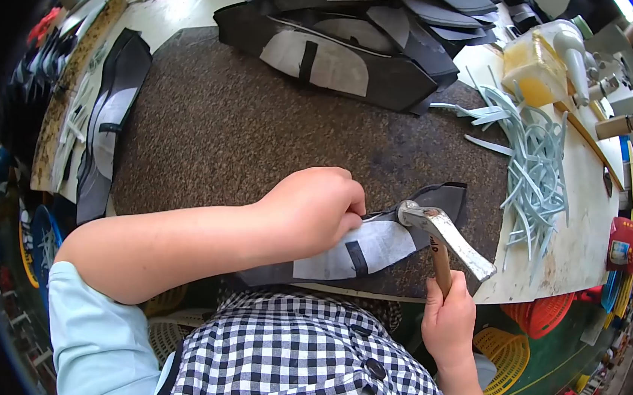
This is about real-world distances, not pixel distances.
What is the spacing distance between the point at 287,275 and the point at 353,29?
31.4cm

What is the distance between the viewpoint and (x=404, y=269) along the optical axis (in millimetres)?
276

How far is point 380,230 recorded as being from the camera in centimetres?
25.9

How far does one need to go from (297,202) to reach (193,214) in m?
0.080

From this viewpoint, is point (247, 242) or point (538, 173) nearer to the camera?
point (247, 242)

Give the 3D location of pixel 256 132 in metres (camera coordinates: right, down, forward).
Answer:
(-0.076, -0.081, 0.275)

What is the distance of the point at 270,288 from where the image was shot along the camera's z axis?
11.84 inches

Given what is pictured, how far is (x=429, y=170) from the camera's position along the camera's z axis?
0.918 ft

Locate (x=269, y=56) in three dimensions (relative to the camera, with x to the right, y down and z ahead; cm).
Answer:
(-6.7, -19.0, 26.5)

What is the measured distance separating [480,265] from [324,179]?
146 millimetres

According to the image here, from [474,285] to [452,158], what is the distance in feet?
0.662

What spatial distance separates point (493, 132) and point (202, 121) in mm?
442

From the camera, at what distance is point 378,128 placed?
0.279 meters

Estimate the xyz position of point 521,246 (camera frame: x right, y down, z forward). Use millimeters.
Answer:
(385, 91, 301)

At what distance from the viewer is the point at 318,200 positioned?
0.174 m

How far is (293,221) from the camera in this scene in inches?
6.56

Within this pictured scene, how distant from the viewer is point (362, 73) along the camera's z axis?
25.6cm

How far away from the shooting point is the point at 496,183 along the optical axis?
0.284 m

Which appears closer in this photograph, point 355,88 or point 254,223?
point 254,223

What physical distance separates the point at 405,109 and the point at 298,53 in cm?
15.7

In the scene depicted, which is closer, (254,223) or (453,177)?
(254,223)
